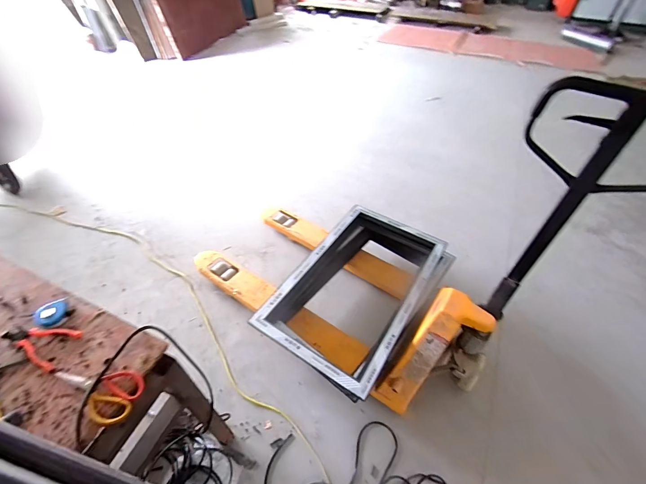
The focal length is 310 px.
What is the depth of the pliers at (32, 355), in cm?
76.6
